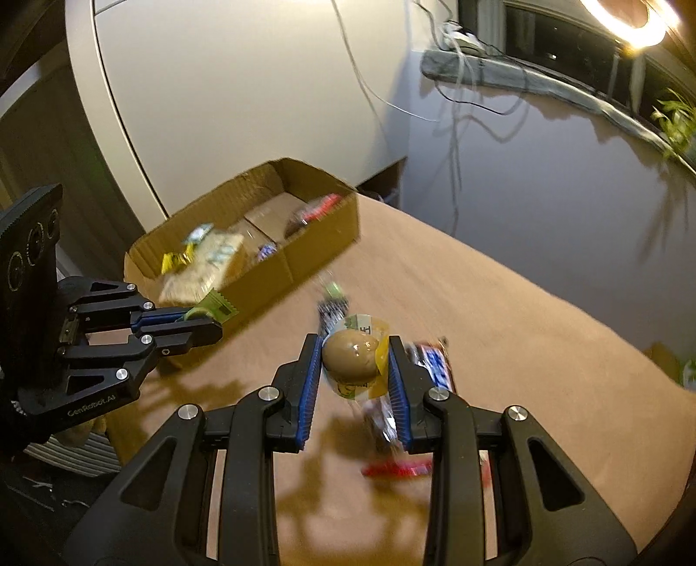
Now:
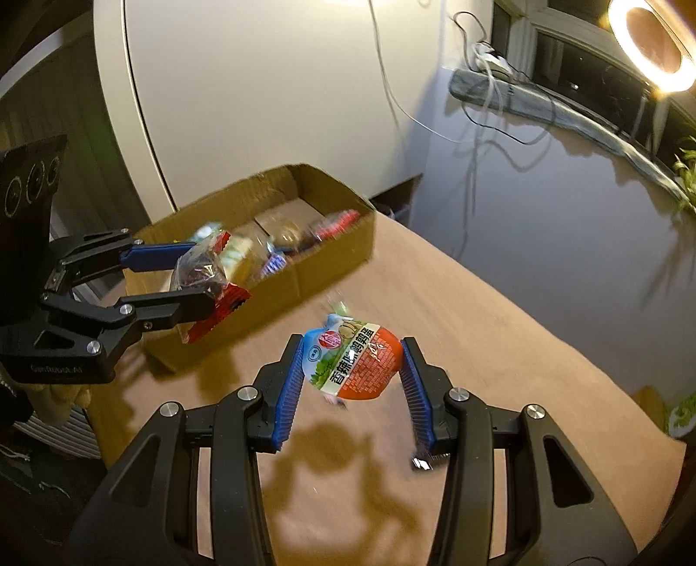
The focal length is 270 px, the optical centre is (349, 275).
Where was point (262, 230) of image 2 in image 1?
[252, 225]
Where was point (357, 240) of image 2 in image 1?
[342, 222]
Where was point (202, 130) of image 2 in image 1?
[184, 139]
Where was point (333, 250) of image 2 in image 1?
[318, 231]
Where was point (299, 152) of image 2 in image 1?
[280, 147]
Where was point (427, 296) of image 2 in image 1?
[418, 267]
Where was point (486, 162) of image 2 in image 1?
[467, 137]
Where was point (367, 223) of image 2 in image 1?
[349, 203]
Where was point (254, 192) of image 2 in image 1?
[240, 191]
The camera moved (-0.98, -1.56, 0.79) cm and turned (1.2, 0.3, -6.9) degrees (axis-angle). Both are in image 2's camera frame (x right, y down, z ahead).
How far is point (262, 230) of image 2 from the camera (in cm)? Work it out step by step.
Same point in image 1: (252, 225)
Lens distortion: small
With the camera's turn undone = (252, 225) rotated by (-1.2, -0.3, 6.9) degrees = (257, 219)
Disparity in y = 219 - 230 = -11 px
Pixels from centre = 219 - 275 = -56 px
Depth = (focal length * move down - pixels from centre * move ahead) / disparity = (270 * (-1.56) - (-56) * 0.79) / (-11) = (-421.2 - (-44.24)) / (-11) = -376.96 / (-11) = 34.3 cm
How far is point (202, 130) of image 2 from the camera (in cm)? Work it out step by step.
Same point in image 1: (184, 139)
Lens distortion: too large to triangulate
Depth by eye ≈ 28.1 cm
